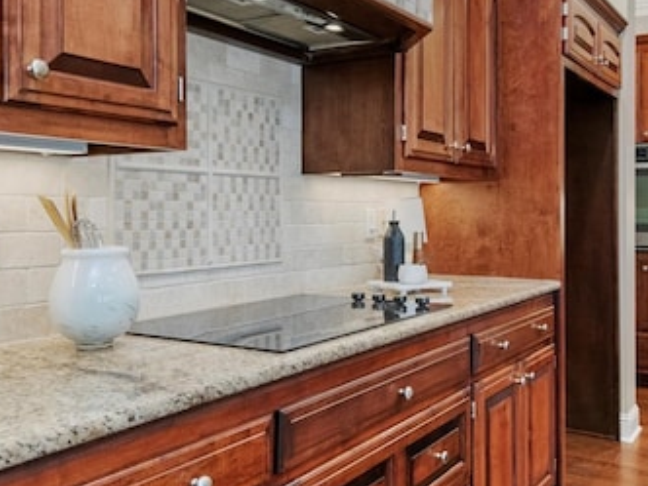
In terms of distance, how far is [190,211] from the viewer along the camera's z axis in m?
2.08

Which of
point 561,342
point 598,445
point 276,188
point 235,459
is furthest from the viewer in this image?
point 598,445

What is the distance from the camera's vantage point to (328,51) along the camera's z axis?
2382mm

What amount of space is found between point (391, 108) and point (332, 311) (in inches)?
28.0

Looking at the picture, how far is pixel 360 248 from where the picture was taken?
2813 millimetres

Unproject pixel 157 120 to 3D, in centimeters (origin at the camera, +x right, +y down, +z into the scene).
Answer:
(-35, -26, 149)

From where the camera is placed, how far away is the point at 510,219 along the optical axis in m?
2.97

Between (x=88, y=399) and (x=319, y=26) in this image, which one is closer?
(x=88, y=399)

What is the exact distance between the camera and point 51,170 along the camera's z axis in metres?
1.70

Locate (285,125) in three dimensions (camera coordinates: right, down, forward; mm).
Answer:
(-127, -409, 2437)

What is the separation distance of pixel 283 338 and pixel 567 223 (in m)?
2.70

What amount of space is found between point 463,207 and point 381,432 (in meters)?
1.60

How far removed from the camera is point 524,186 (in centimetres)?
294

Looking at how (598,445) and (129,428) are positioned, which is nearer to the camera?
(129,428)

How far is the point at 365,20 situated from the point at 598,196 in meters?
2.26

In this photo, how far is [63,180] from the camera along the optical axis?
1726mm

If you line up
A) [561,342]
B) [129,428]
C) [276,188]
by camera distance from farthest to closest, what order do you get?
[561,342]
[276,188]
[129,428]

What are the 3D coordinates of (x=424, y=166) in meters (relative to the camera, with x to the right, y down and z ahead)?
(0.36, -0.27, 2.46)

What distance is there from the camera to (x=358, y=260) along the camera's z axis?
2.80m

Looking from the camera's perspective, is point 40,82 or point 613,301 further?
point 613,301

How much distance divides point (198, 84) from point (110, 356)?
95 centimetres

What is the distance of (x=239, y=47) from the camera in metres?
2.22

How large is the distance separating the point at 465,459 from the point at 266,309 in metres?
0.75
